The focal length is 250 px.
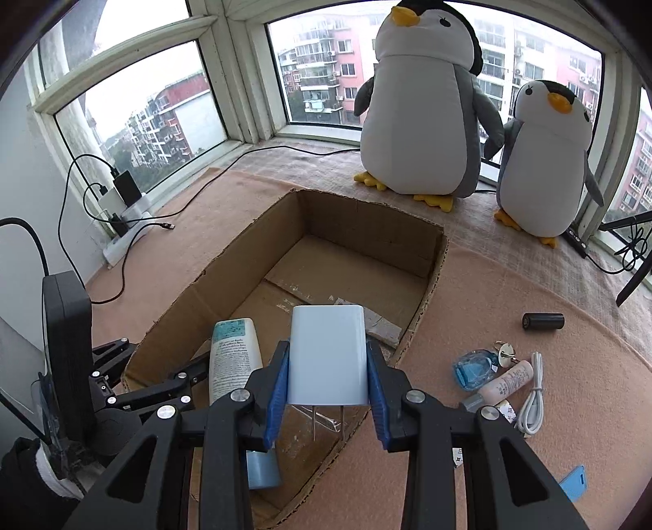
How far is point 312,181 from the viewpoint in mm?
382

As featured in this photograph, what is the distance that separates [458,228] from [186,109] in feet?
1.981

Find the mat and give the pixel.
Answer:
(567, 394)

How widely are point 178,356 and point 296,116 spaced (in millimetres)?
581

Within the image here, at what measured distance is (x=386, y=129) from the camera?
0.889 feet

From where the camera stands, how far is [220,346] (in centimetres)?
18.7

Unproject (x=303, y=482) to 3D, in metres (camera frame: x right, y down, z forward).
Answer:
(-0.018, 0.145, 0.141)

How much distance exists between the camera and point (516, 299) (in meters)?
0.208

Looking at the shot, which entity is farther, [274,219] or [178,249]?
[178,249]

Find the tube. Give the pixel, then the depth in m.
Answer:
(234, 359), 0.178 m

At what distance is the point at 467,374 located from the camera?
0.165 m

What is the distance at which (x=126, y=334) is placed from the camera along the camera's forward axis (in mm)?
248

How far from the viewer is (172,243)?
0.343m

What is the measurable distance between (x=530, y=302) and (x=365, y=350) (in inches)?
8.73

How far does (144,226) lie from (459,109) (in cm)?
51.7

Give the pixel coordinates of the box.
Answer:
[432,269]

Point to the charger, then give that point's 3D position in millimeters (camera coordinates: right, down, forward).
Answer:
(327, 355), at (0, 30, 103)

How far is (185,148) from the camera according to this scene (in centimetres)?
46.2

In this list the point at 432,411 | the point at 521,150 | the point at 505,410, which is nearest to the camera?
the point at 432,411

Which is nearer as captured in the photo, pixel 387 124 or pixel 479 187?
pixel 387 124

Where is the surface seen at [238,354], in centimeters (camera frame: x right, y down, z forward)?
(-6.9, 5.6, 18.2)
